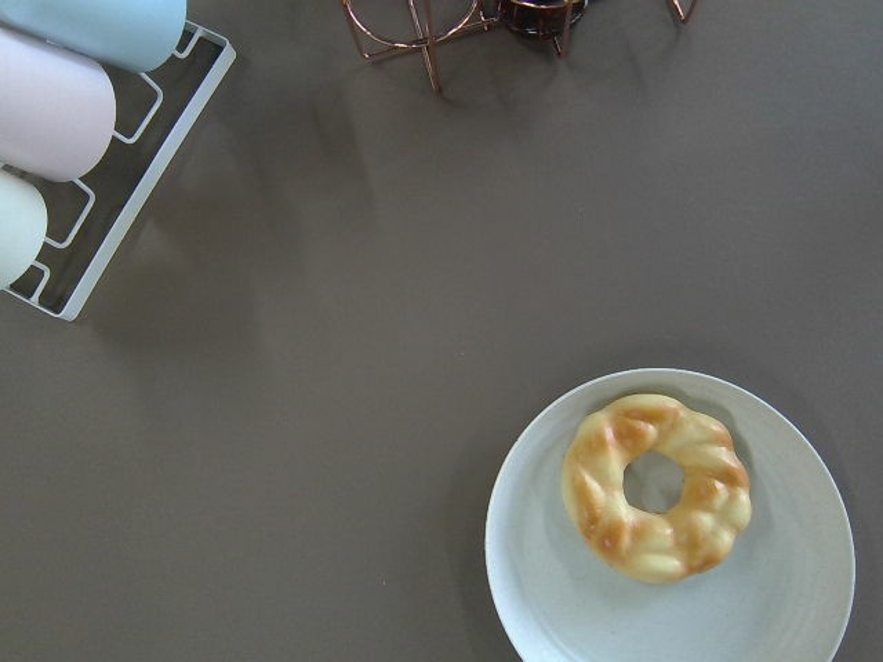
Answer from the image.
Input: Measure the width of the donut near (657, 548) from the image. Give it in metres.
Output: approximately 0.095m
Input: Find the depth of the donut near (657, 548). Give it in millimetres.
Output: approximately 337mm
